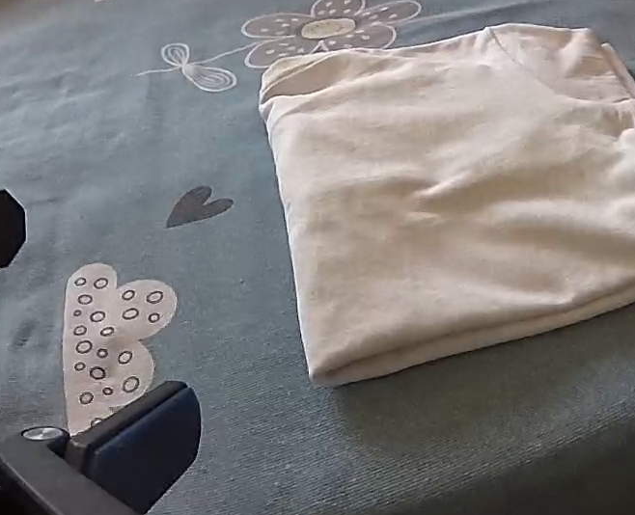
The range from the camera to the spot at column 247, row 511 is 0.281 meters.
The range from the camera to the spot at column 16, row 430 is 0.334 meters.
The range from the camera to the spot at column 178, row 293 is 0.382 meters.
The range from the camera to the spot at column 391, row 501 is 0.272 meters.
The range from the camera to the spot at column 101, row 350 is 0.362 meters.
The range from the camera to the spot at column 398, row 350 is 0.308 meters.
